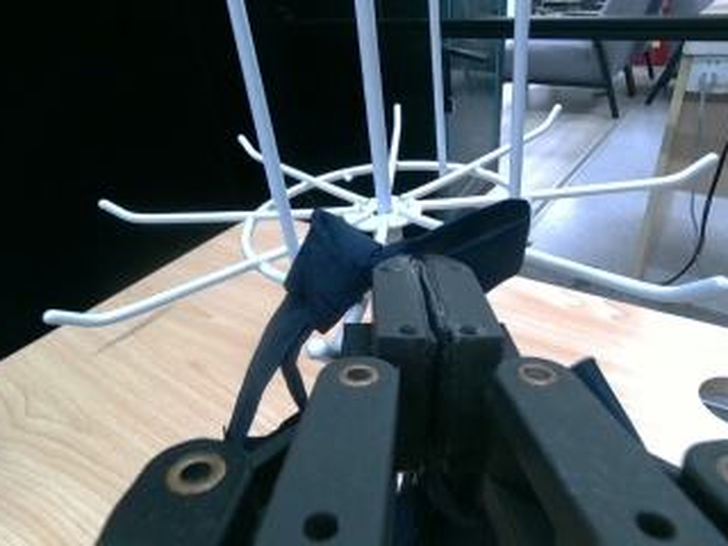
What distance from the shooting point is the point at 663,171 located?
50.88 inches

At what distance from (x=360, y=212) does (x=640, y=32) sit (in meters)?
0.92

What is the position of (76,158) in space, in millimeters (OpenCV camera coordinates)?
(-554, -222, 961)

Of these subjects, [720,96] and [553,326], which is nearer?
[553,326]

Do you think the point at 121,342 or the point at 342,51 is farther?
the point at 342,51

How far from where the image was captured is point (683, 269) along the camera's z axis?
148.6 cm

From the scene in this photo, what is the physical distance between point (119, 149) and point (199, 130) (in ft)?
0.70

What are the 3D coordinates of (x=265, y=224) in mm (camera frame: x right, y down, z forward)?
(-126, -63, 636)

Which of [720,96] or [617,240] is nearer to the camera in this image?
[720,96]

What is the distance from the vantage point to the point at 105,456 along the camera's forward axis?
350 millimetres

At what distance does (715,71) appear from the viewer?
43.92 inches

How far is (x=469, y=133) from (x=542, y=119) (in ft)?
4.54

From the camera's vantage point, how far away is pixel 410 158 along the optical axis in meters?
1.46

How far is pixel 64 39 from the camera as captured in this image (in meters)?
0.90

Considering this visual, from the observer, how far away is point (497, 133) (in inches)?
77.72

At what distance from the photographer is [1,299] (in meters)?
0.91

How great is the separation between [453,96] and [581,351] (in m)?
1.30
